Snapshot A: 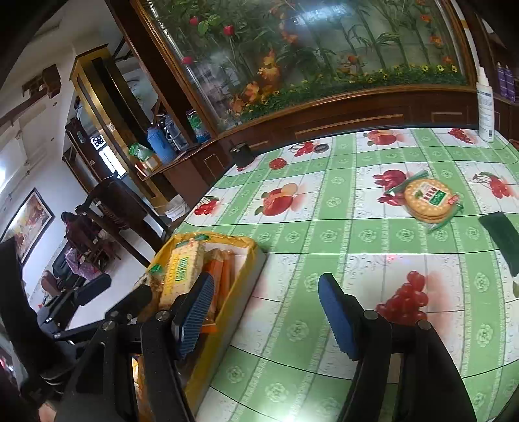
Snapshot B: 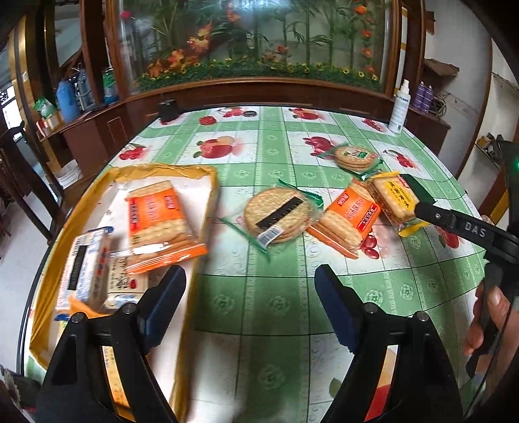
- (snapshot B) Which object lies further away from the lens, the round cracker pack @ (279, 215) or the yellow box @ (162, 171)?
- the yellow box
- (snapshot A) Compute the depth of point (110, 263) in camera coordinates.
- 2578 mm
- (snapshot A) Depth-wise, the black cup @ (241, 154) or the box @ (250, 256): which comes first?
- the box
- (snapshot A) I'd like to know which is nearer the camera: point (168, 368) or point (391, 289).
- point (168, 368)
